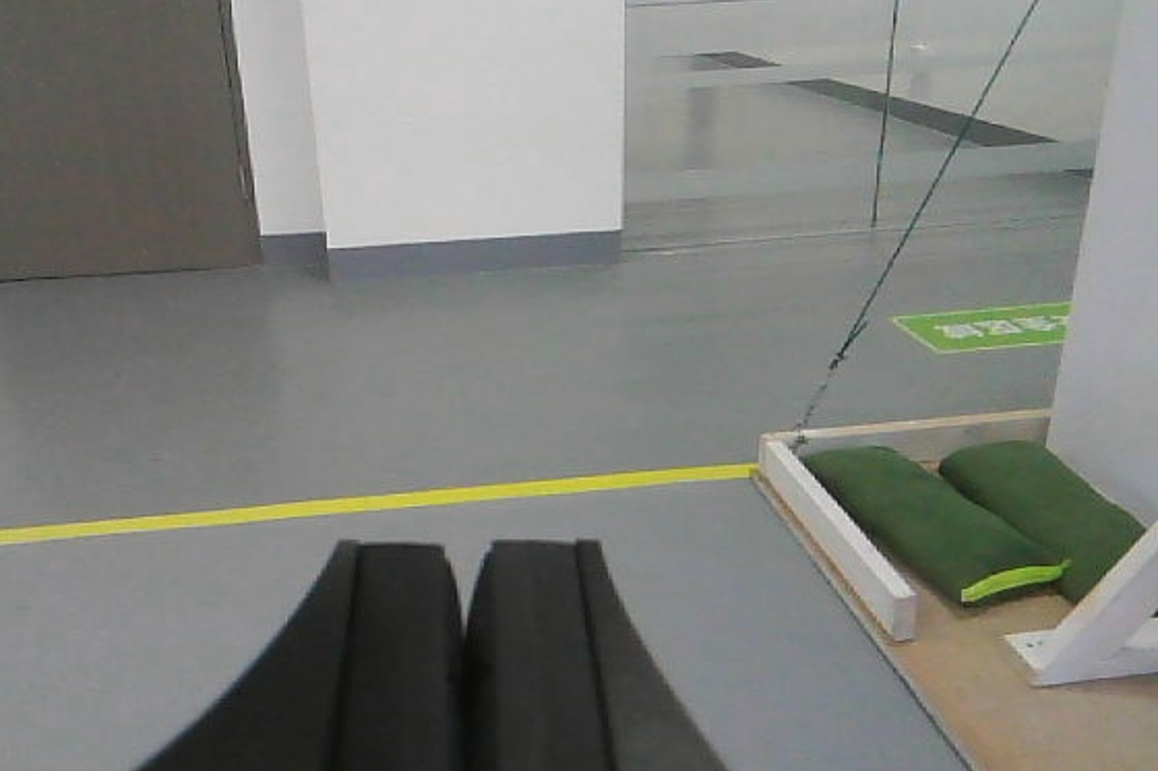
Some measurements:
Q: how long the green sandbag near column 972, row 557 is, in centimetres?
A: 41.2
